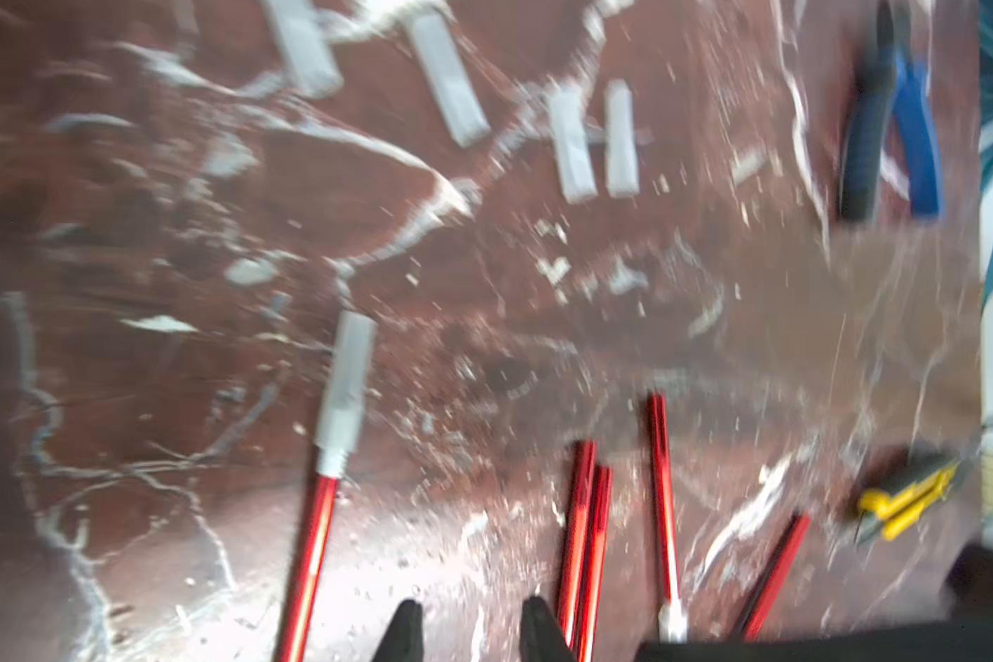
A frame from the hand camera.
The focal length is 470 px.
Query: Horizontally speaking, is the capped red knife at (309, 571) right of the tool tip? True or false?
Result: False.
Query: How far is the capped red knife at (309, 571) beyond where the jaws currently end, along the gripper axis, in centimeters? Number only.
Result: 4.1
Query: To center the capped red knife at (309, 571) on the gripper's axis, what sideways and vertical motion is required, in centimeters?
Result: 5.1 left, 3.8 down
